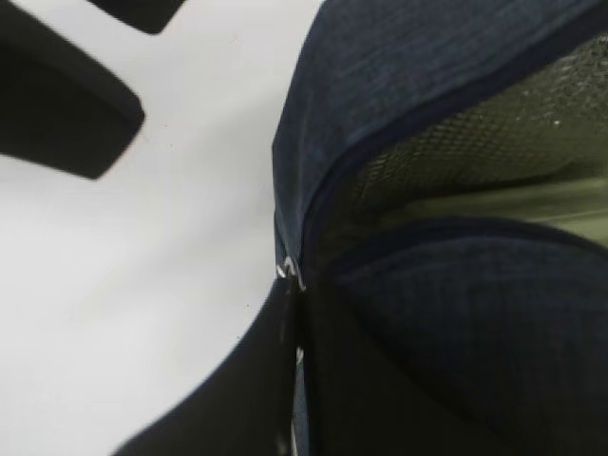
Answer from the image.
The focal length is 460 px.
**Question:** Estimate the distance between the camera and point <28, 303>. (Unit: meters) Tell me briefly.
**Answer:** That's 0.277 m.

**Question:** Depth estimate for point <2, 274>, please. (Unit: meters) Tell me briefly.
**Answer:** Approximately 0.285 m.

**Question:** dist point <138, 48> to point <143, 189>, in meters? Tell me briefly.
**Answer:** About 0.139 m.

